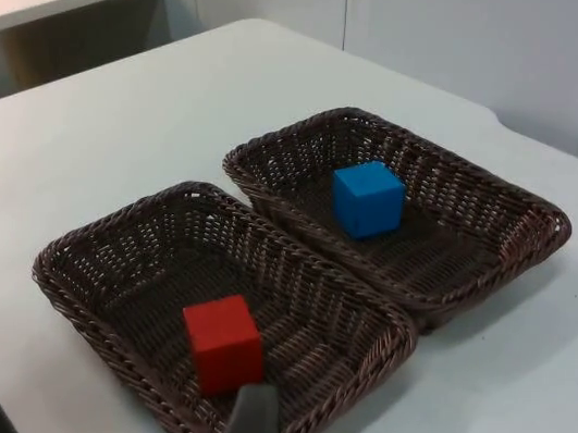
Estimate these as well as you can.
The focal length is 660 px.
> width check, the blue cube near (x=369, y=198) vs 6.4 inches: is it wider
no
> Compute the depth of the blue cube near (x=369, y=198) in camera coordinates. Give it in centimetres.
61.3 centimetres
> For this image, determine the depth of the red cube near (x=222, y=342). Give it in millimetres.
481 millimetres
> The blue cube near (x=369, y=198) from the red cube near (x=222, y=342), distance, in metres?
0.218 metres
